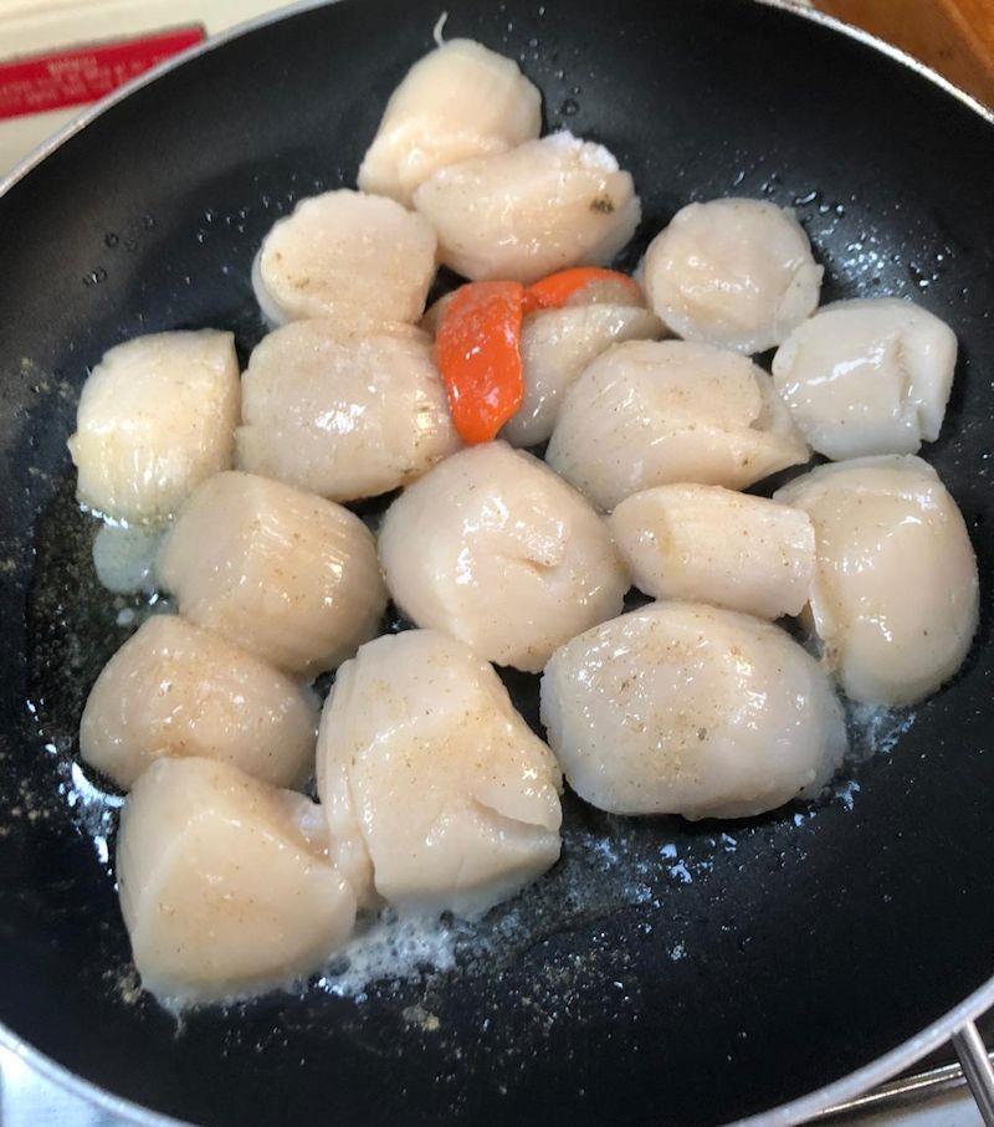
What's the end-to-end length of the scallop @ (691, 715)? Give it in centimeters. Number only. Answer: 4.8
